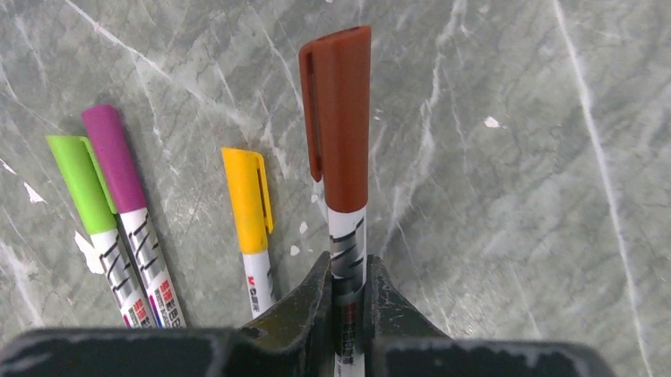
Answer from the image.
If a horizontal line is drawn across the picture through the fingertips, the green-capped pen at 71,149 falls above it.
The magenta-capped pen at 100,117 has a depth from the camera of 14.7 centimeters.
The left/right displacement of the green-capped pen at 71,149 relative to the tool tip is 11.3 centimeters left.
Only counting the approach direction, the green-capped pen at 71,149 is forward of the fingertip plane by 3.3 centimeters.
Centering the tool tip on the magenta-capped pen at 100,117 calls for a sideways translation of 9.9 centimeters left.
